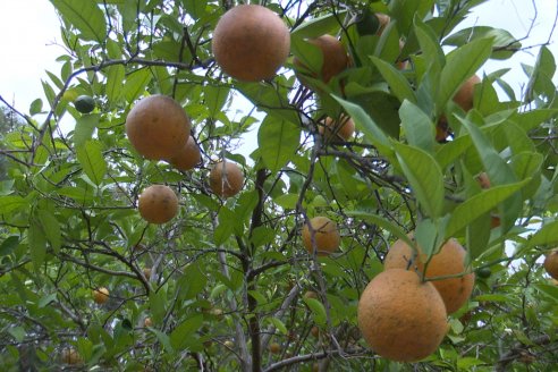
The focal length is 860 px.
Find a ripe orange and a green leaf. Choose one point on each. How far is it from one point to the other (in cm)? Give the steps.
Ripe orange: pixel (402, 315), depth ≈ 67.4 cm
Green leaf: pixel (480, 205), depth ≈ 63.5 cm
Difference in the image plane ≈ 10.2 cm
Depth difference = 67.4 − 63.5 = 3.9 cm
Straight-line distance = √(difference in the image plane² + depth difference²) = √(10.2² + 3.9²) = 10.9 cm
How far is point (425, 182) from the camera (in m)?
0.645
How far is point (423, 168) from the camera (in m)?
0.634
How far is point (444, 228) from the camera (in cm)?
67.1
